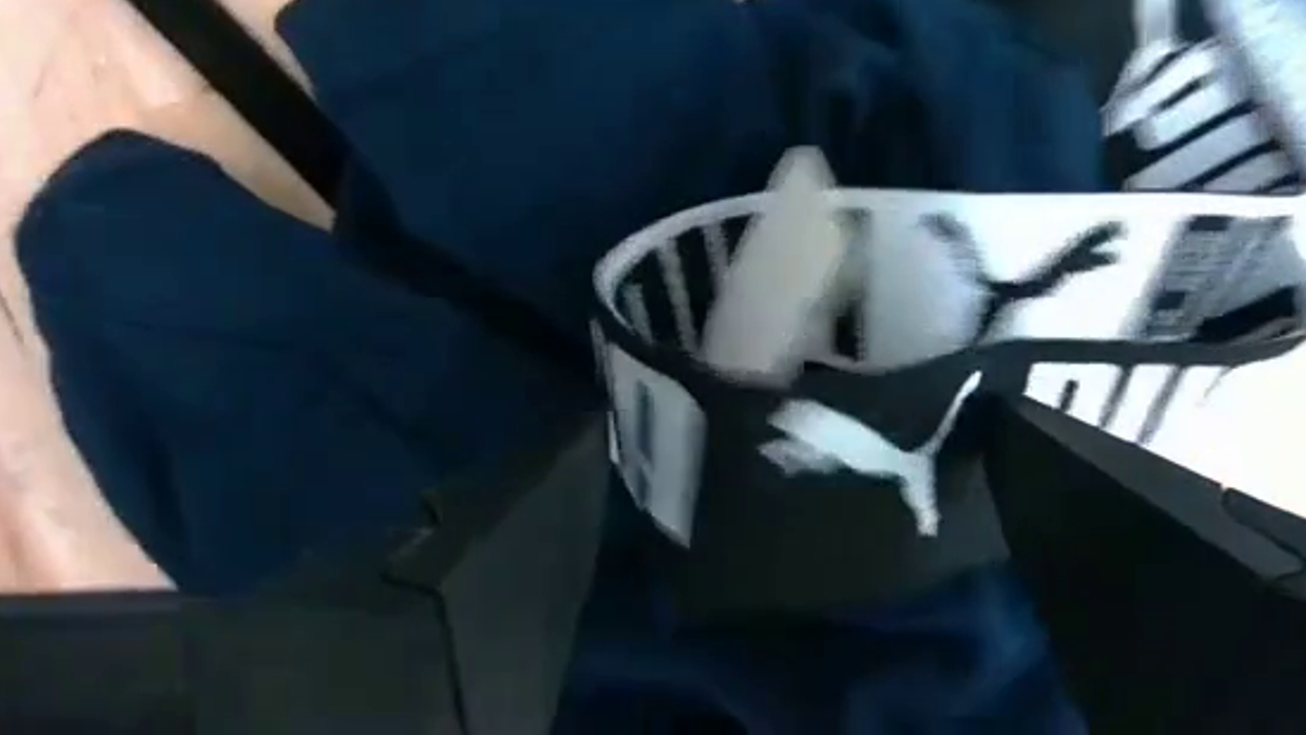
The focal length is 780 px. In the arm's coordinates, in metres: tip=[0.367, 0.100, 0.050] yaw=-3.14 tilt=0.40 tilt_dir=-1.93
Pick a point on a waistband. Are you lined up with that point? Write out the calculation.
Waistband: pixel (940, 286)
Spot straight below the gripper: (817, 440)
Offset right in the image ≈ 0.018 m
Offset up in the image ≈ 0.022 m
Image right, in the arm's axes = (cos(yaw), sin(yaw)) = (cos(-3.14), sin(-3.14)) = (-1.000, -0.002)
Image up, in the arm's axes = (-sin(yaw), cos(yaw)) = (0.002, -1.000)
Move = offset right × image right + offset up × image up = 0.018 × (-1.000, -0.002) + 0.022 × (0.002, -1.000) = (-0.018, -0.022) m
New position = tip + move = (0.367, 0.100) + (-0.018, -0.022) = (0.349, 0.078) m
Length of the move = √((-0.018)² + (-0.022)²) = 0.028 m
Lined up (within 0.02 m)? 0.028 ≥ 0.02, so no
